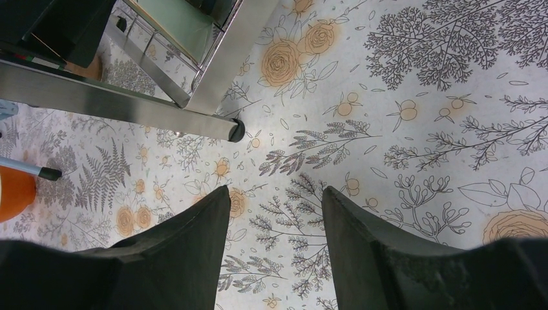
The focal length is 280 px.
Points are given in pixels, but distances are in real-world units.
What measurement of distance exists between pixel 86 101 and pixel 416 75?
21.4 cm

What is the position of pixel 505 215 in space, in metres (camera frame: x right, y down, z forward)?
(0.141, 0.035, 0.170)

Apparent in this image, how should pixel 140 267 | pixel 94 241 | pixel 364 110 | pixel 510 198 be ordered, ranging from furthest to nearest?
pixel 94 241, pixel 364 110, pixel 510 198, pixel 140 267

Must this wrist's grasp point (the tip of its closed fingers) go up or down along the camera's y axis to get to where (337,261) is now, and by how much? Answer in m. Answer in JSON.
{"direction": "down", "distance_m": 0.025}

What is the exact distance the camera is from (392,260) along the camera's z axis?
0.059m

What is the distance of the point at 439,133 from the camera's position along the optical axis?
190mm

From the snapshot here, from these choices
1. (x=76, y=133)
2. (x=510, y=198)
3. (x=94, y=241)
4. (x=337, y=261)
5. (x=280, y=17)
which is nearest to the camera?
(x=337, y=261)

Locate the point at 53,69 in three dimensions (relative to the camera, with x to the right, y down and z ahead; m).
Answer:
(-0.115, -0.046, 0.142)

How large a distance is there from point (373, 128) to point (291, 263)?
5.26 inches

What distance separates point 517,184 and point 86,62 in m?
0.300

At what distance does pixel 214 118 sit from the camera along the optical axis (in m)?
0.240

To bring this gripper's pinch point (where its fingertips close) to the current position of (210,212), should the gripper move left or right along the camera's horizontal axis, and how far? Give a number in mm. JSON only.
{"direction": "left", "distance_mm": 25}

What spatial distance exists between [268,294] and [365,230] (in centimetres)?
20.0

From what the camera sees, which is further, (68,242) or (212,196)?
(68,242)

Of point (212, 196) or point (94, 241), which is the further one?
point (94, 241)

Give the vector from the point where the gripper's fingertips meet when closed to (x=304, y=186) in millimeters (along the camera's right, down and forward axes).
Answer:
(24, 6, 90)

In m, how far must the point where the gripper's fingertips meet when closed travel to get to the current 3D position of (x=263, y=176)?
0.112

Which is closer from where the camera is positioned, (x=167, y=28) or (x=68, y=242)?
(x=167, y=28)

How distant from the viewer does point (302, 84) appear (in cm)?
24.4

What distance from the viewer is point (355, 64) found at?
0.726 feet

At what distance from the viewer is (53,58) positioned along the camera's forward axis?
0.178 metres

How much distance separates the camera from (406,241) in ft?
0.252

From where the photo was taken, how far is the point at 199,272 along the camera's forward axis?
0.094 m

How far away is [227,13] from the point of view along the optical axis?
0.210 metres

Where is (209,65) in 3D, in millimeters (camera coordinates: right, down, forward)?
(-48, -66, 197)

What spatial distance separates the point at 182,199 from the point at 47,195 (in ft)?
1.138

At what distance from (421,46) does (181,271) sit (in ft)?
0.685
